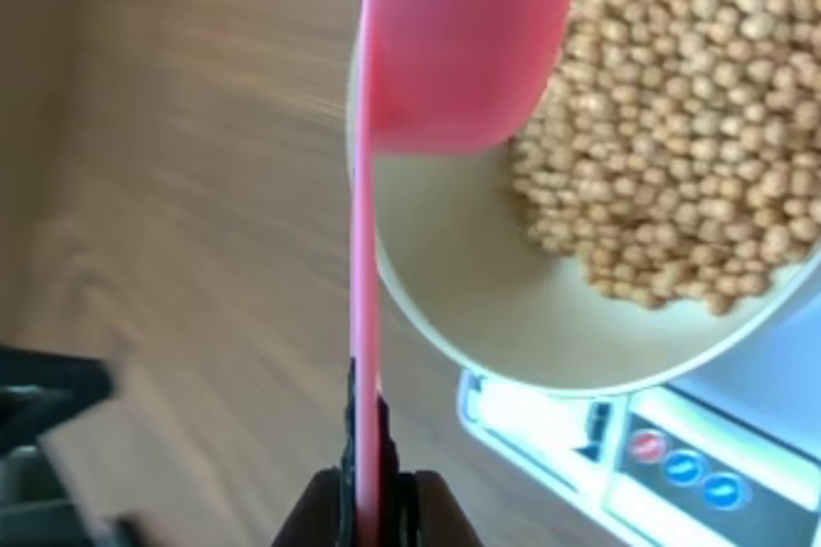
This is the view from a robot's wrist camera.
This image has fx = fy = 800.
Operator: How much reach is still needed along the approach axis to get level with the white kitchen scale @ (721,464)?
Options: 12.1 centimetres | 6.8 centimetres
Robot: 12.1 centimetres
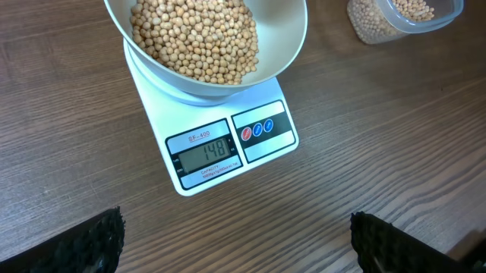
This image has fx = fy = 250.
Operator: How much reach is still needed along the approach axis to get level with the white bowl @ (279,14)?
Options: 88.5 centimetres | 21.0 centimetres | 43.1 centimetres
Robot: 21.0 centimetres
